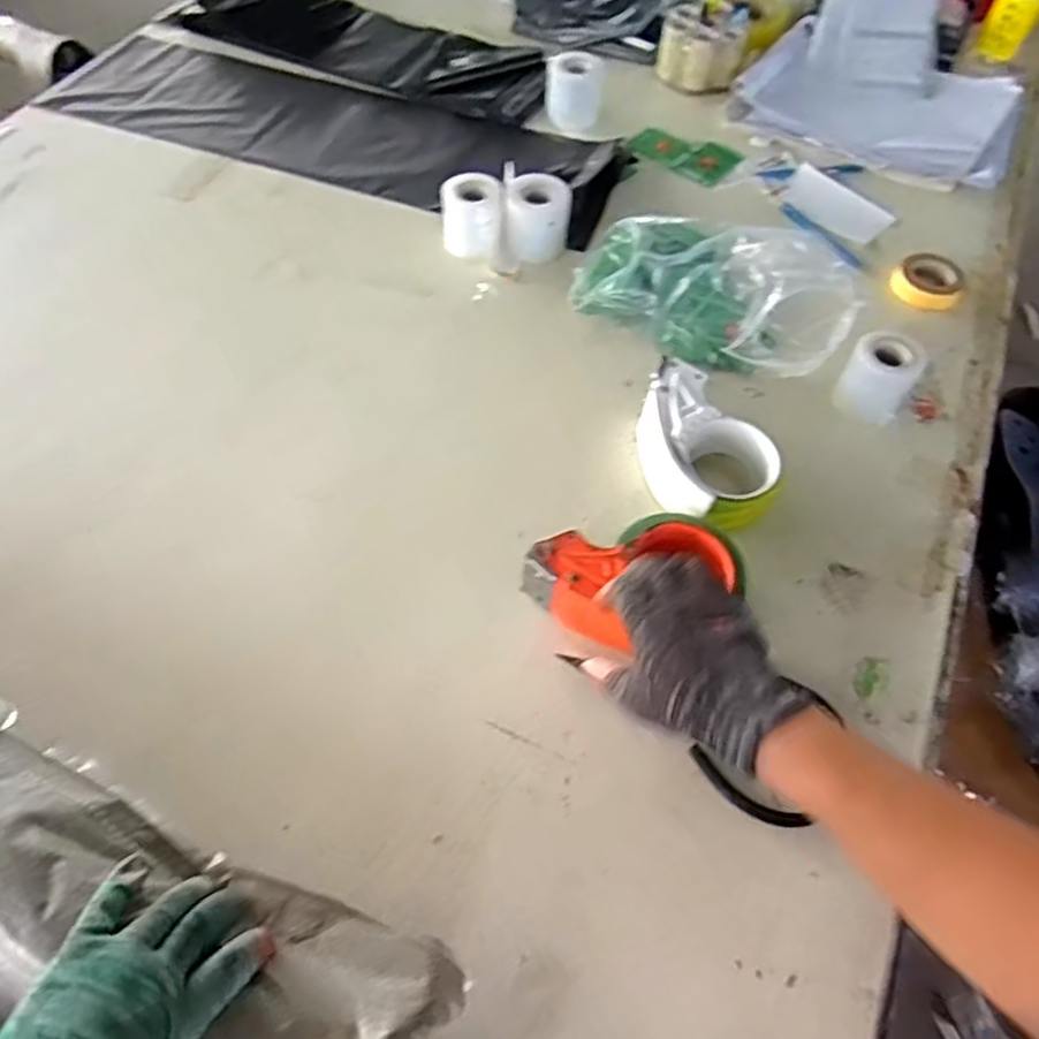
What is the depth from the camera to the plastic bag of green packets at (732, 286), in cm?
74.6
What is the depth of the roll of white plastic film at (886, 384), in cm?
69.9
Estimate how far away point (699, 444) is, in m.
0.633
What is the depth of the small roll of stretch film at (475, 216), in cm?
81.3
